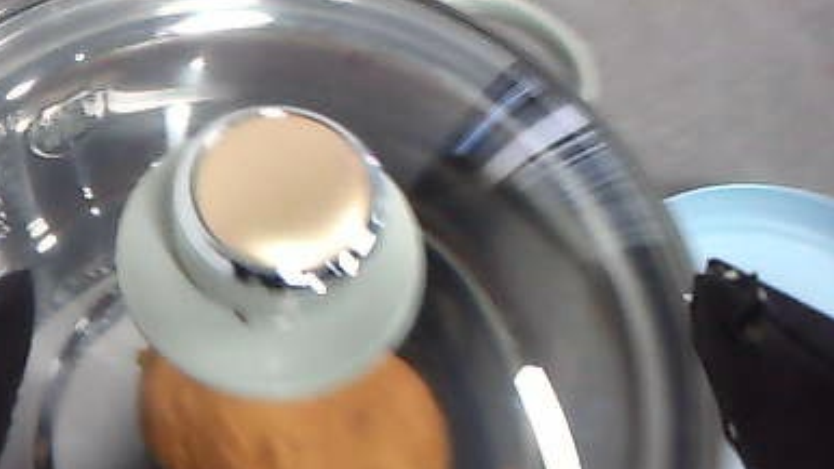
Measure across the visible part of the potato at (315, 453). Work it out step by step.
Physical span ≈ 8.8 cm
Endpoints: (149, 449), (450, 457)
Span in the image = √((450 - 149)² + (457 - 449)²) = 301 px
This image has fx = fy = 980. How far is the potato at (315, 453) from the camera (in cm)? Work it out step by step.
Distance from the camera = focal length · physical span / span in the image = 980 · 8.8 / 301 = 28.7 cm
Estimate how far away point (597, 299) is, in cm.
29.4
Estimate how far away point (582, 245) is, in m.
0.301
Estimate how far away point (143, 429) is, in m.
0.292
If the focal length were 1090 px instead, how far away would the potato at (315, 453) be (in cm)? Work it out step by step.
Distance from the camera = focal length · physical span / span in the image = 1090 · 8.8 / 301 = 31.9 cm
